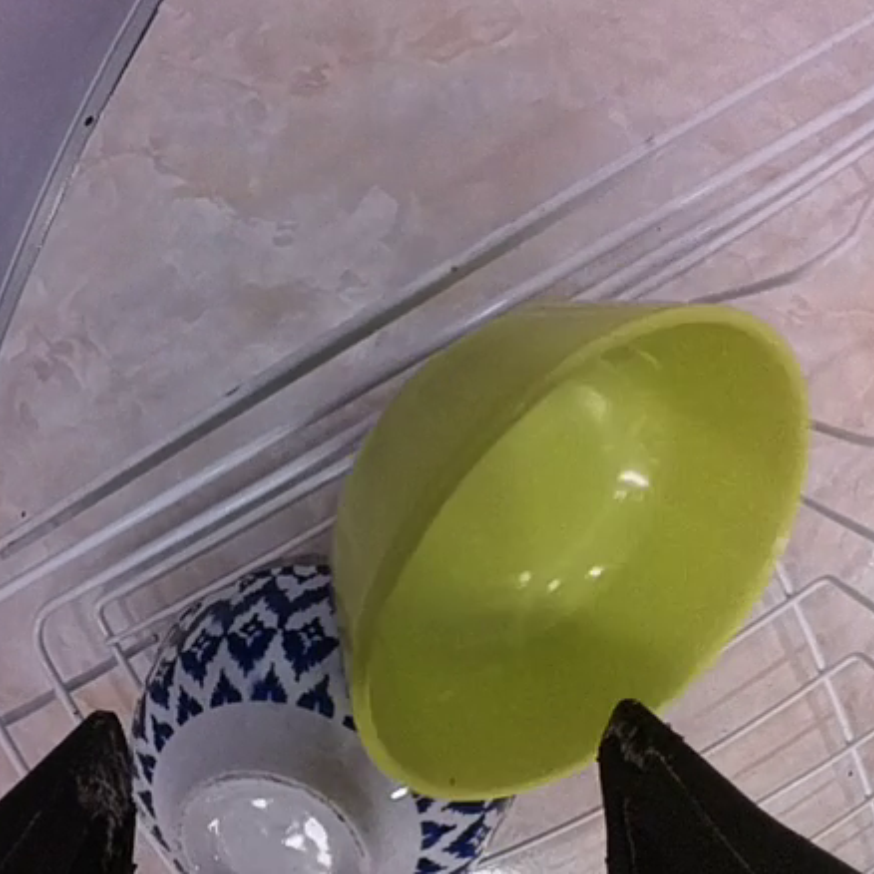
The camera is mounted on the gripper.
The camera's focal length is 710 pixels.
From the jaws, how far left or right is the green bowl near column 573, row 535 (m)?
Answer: right by 0.051 meters
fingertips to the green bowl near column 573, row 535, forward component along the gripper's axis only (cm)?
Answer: ~6.6 centimeters
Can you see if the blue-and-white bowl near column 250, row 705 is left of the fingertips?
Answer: yes
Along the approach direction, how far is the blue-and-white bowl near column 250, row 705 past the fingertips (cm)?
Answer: ~4.1 centimeters
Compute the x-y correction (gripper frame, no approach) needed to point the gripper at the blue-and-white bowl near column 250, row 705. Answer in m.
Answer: left by 0.025 meters and down by 0.042 meters
